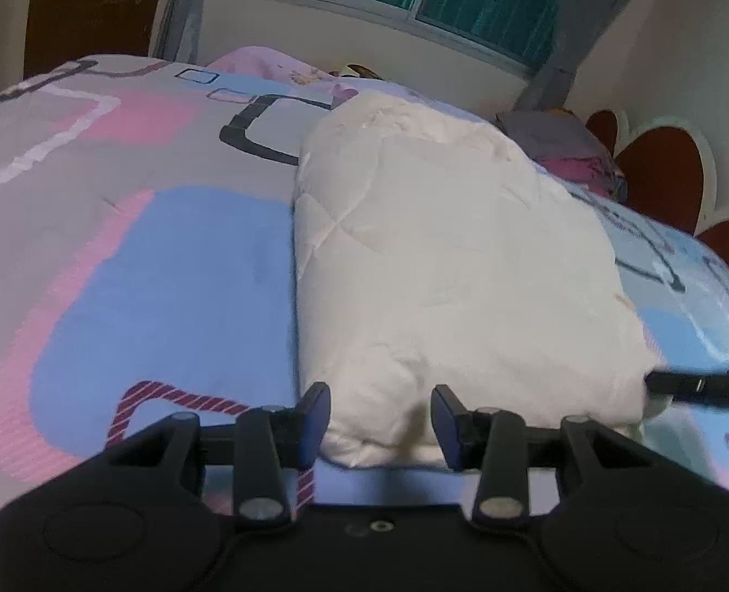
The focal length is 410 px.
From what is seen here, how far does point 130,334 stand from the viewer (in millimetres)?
197

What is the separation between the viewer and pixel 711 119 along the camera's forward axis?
3.810 ft

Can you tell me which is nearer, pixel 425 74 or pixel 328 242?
pixel 328 242

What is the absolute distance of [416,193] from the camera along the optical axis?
9.65 inches

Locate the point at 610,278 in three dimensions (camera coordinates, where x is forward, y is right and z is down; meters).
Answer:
(0.260, 0.181, -0.013)

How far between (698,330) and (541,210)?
1.518 ft

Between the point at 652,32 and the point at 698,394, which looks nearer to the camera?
the point at 698,394

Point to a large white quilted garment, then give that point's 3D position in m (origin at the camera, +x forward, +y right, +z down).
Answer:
(447, 264), at (0.211, 0.044, -0.017)

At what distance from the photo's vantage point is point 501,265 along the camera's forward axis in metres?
0.220

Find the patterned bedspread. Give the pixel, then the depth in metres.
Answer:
(162, 264), 0.242 metres

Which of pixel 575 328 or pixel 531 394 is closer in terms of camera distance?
pixel 531 394

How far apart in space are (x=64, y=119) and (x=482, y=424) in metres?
0.486

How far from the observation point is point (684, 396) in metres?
0.203

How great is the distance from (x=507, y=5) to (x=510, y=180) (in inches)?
79.29

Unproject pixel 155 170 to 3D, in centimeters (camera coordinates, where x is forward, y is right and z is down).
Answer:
(31.6, -18.8, -11.1)

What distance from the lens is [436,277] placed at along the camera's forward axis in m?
0.205

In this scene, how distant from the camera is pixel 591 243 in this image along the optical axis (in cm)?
27.8

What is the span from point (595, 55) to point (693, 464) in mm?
2247

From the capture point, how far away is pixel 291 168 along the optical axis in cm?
39.7
